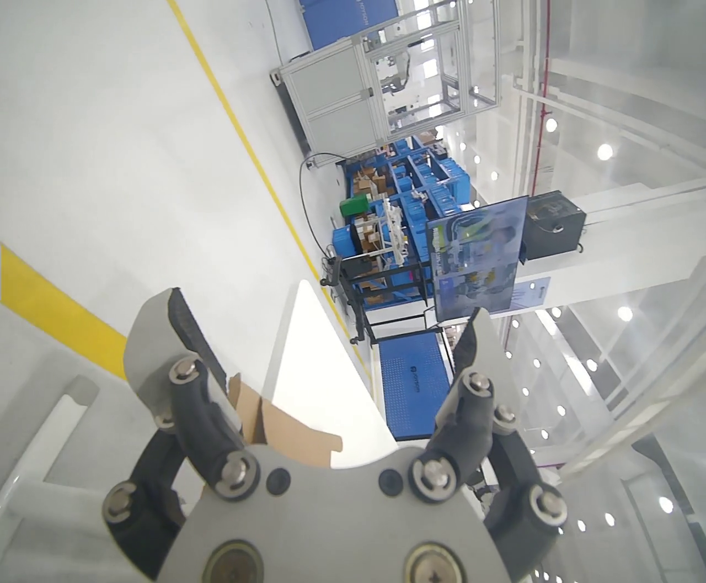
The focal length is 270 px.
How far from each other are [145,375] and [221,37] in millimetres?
2350

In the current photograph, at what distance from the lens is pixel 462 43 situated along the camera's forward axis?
8.451 ft

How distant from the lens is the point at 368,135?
2.859m

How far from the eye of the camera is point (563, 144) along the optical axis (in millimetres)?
4339

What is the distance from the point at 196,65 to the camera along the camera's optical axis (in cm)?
125.6

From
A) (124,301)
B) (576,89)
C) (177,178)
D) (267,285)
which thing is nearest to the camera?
(124,301)

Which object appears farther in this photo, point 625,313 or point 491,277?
point 625,313

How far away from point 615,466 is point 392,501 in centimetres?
639.9

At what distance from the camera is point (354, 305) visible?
3.057m

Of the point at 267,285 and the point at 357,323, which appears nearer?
the point at 267,285

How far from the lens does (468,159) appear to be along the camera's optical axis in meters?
6.253

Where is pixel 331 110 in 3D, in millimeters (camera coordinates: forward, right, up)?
(2711, -57, 1944)

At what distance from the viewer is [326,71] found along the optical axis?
2.493 m

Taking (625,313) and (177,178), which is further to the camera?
(625,313)

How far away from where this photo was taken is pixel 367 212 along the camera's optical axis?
433.8cm

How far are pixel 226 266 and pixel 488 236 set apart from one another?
219.8cm

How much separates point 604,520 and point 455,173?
20.692ft

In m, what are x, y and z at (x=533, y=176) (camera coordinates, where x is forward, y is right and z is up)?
(5.024, 3.874, 2.368)

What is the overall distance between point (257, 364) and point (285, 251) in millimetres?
897

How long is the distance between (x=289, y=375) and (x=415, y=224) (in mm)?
3707

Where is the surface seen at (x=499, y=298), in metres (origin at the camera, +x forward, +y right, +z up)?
(2.825, 1.761, -0.029)

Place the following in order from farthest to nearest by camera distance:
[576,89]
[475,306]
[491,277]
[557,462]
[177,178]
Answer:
[557,462], [576,89], [475,306], [491,277], [177,178]

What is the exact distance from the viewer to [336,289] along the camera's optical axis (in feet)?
9.945
